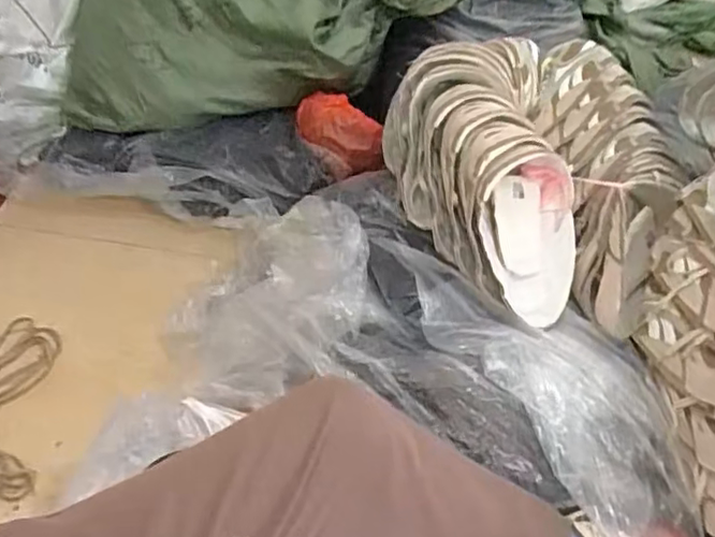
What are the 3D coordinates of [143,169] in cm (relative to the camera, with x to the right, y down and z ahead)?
(-36.8, -17.1, 113.4)

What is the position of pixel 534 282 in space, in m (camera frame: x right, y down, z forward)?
(0.231, 0.019, 0.863)

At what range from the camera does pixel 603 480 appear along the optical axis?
72.3cm

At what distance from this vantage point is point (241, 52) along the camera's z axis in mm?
1190

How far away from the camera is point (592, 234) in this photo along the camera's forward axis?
0.90 metres

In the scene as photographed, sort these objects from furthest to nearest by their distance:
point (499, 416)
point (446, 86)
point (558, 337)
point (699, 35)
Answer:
point (699, 35), point (446, 86), point (558, 337), point (499, 416)

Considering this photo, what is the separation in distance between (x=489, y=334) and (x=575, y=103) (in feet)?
1.40

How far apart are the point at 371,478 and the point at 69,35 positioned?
100.2 centimetres

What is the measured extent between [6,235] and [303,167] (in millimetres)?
530

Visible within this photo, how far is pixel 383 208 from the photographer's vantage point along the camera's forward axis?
0.92m

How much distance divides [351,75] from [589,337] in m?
0.66

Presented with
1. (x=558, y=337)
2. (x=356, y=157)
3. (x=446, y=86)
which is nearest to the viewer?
(x=558, y=337)

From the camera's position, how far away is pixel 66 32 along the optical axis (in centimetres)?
117.1

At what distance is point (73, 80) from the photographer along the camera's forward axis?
1194mm

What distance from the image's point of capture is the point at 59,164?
1.16 m

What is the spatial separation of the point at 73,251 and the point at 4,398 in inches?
12.45

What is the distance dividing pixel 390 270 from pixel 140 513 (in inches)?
18.39

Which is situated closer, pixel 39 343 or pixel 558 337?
pixel 558 337

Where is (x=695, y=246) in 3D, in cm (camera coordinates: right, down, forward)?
(40.9, -2.7, 79.9)

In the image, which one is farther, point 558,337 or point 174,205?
point 174,205

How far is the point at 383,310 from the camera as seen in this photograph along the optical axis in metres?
0.85

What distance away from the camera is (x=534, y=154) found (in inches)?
32.11

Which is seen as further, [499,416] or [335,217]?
[335,217]
